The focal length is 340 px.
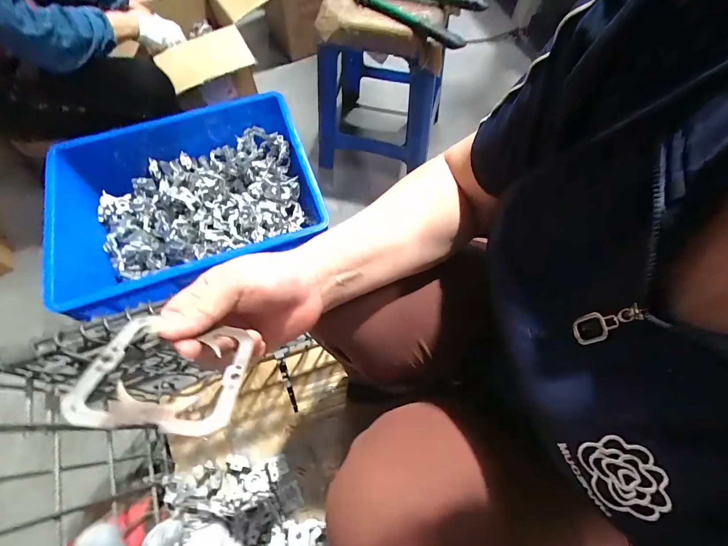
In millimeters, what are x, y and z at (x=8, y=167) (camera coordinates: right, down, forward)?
(-916, -271, 865)

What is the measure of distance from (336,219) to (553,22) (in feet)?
4.34

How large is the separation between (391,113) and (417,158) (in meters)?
0.31

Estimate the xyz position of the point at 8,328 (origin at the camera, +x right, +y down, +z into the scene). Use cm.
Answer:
(-100.2, 15.6, 94.6)

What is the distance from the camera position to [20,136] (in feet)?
2.64

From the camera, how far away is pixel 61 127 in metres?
0.79

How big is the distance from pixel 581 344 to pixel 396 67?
1064mm

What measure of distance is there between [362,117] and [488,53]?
69.8cm

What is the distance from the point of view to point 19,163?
2.823ft

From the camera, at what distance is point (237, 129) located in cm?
83.2

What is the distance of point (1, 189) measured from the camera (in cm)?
88.1

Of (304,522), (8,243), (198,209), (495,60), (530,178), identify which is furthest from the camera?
(495,60)

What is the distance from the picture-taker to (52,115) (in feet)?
2.52

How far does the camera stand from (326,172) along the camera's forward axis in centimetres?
104.2

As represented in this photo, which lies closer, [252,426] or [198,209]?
[252,426]

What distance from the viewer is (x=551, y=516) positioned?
0.961 feet

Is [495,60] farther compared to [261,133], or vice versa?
[495,60]

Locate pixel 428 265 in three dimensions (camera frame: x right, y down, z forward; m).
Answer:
(0.060, -0.007, 0.316)

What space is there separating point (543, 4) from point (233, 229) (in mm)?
1473

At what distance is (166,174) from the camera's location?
0.79 metres

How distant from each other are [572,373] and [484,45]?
60.25 inches

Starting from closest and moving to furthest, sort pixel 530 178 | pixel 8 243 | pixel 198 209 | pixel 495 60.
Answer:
pixel 530 178 < pixel 198 209 < pixel 8 243 < pixel 495 60
